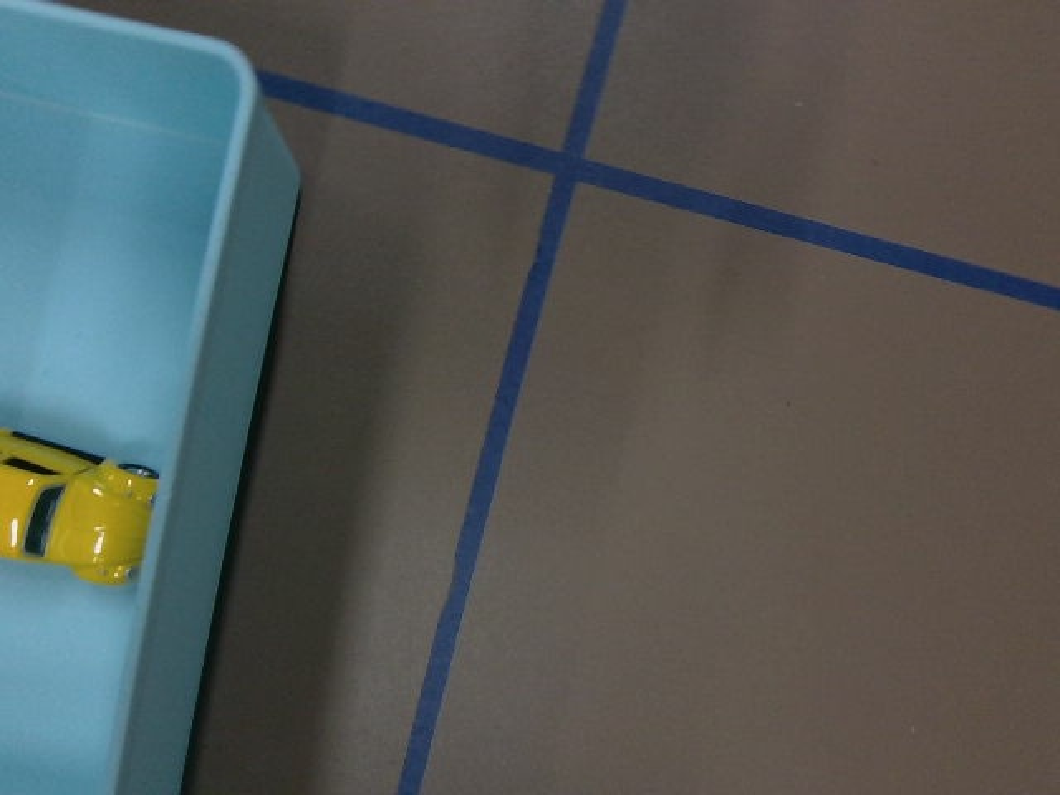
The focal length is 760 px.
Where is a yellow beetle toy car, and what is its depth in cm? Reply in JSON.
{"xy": [75, 509], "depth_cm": 31.0}
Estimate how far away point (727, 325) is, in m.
0.353
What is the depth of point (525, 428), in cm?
35.1
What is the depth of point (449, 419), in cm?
34.9
